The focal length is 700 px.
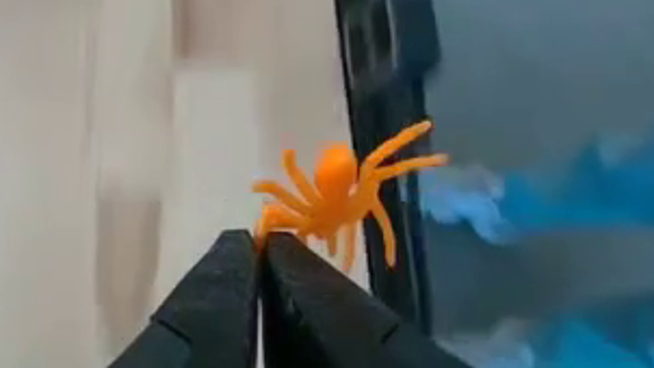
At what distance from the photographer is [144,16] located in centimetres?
35.9

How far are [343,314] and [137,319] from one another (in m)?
0.253

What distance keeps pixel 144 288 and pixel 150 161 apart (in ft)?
0.206

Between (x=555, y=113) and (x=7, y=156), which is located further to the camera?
(x=555, y=113)

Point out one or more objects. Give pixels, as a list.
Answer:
- small orange spider trinket (341, 191)

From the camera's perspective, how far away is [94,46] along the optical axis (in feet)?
1.126

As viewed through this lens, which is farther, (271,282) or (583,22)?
(583,22)

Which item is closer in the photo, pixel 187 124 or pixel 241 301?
pixel 241 301

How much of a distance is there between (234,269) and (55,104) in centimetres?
27.1

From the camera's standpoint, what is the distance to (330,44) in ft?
1.303

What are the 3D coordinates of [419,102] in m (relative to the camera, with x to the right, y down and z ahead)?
(0.043, -0.040, 0.356)

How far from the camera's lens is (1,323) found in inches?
11.35

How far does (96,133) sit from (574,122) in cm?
137.4

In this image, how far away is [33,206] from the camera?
0.308m

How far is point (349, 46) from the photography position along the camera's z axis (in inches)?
14.96

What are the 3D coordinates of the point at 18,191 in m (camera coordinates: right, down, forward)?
(-0.143, 0.004, 0.308)

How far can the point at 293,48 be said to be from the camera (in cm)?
38.7

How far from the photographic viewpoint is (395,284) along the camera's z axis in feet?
1.201
